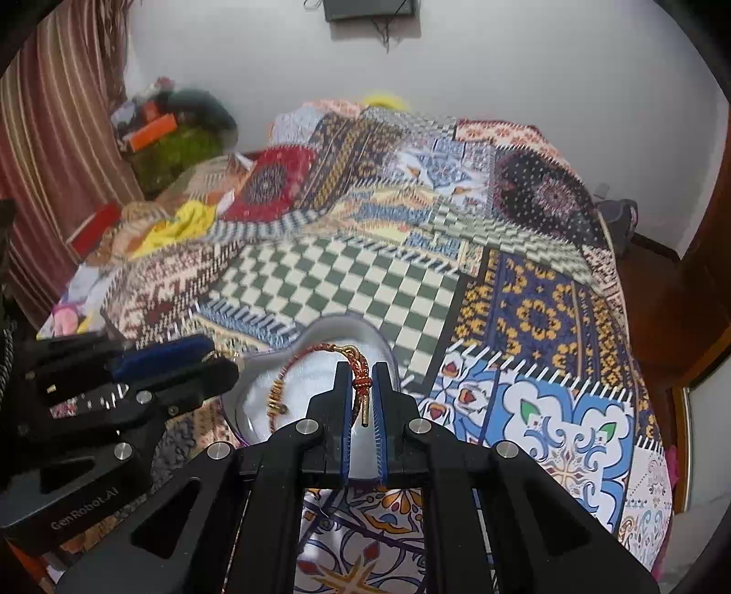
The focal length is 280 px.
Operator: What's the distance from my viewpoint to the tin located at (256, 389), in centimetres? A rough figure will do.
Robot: Around 16 cm.
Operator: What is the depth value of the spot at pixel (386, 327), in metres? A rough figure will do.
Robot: It's 0.20 m away.
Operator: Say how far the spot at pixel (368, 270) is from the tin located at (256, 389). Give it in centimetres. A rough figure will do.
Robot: About 13 cm, straight-line.
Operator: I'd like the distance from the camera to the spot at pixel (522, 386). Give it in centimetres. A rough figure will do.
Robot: Roughly 16 cm from the viewpoint.
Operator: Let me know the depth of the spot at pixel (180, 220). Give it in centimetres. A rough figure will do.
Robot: Roughly 52 cm from the viewpoint.
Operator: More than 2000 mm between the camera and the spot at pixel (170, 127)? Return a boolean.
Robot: False
